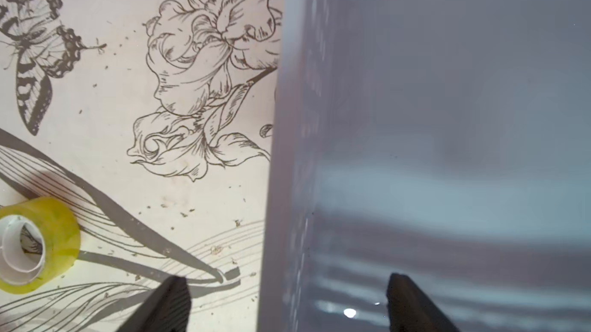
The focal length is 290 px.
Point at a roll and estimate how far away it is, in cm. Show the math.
Position in the image: (24, 268)
Endpoints: (10, 205), (48, 281)
Apparent span = sqrt((48 - 10)^2 + (281 - 205)^2) = 85 px
Physical span: about 4.3 cm
Depth = focal length * physical span / apparent span = 290 * 4.3 / 85 = 14.7 cm
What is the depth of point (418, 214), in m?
0.142
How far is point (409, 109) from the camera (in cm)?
14.3
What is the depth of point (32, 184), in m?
0.172
